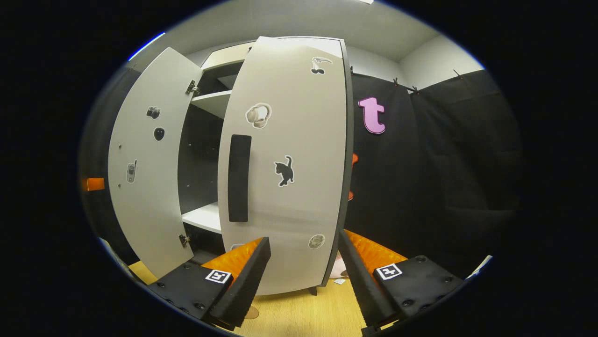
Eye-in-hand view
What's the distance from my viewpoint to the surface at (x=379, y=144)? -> From where the picture was taken, the surface at (x=379, y=144) is about 31.3 inches away.
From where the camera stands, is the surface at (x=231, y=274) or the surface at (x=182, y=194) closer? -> Depth-wise, of the surface at (x=231, y=274) and the surface at (x=182, y=194), the nearer is the surface at (x=231, y=274).
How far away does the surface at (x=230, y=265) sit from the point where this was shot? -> Judging by eye, the surface at (x=230, y=265) is 3.1 inches from the camera.
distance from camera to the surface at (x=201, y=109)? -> In camera coordinates, the surface at (x=201, y=109) has a depth of 16.4 inches.
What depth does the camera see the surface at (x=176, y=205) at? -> The surface at (x=176, y=205) sits 13.2 inches from the camera.
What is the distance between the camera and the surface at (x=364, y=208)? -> The depth of the surface at (x=364, y=208) is 31.6 inches.
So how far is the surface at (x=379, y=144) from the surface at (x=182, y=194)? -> Taking depth into account, the surface at (x=379, y=144) and the surface at (x=182, y=194) are 39.4 inches apart.
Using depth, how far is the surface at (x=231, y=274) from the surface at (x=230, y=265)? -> Going straight from the surface at (x=231, y=274) to the surface at (x=230, y=265) covers 0.5 inches.
